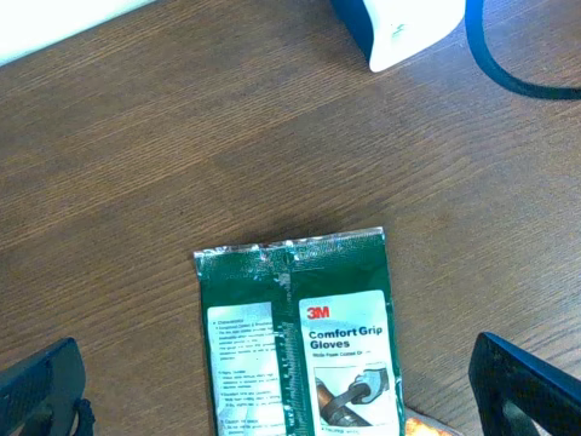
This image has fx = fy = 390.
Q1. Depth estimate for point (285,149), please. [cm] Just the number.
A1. 32.2

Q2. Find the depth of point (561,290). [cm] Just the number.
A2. 31.2

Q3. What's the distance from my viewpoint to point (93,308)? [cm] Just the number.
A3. 30.0

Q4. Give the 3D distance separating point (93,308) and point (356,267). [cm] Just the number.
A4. 20.4

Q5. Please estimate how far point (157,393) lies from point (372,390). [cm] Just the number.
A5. 15.8

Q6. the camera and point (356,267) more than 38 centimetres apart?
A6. no

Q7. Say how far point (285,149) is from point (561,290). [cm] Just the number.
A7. 24.5

